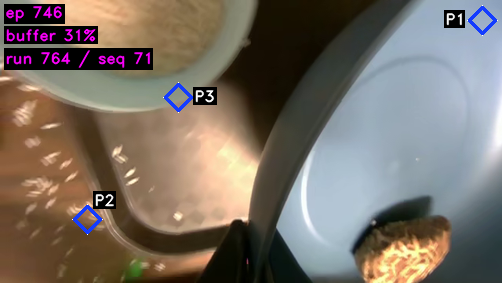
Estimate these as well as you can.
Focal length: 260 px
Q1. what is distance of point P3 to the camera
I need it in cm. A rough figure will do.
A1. Point P3 is at a depth of 15 cm.

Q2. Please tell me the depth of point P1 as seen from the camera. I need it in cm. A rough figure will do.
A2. The camera sees point P1 at a depth of 11 cm.

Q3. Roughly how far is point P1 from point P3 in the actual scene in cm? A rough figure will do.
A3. From point P1 to point P3 it is 15 cm.

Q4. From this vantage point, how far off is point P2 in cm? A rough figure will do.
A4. In this image, the depth of point P2 is roughly 19 cm.

